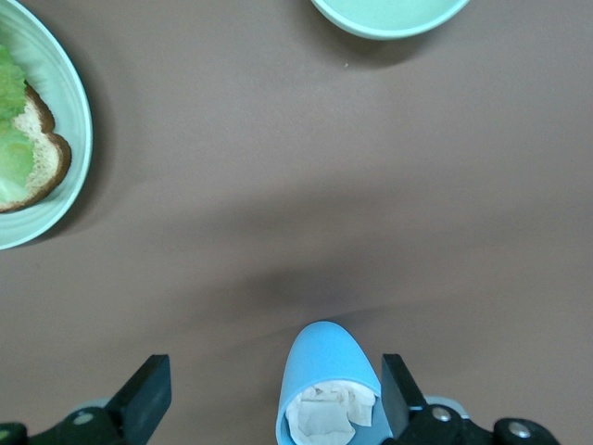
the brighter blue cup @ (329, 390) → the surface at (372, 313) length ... 8.9 cm.
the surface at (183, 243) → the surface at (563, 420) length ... 41.2 cm.
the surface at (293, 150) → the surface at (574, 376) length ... 35.0 cm.
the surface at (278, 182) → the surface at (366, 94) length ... 10.1 cm.
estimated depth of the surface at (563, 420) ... 36.0 cm.
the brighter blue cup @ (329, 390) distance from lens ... 26.5 cm.
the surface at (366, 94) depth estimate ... 29.1 cm.
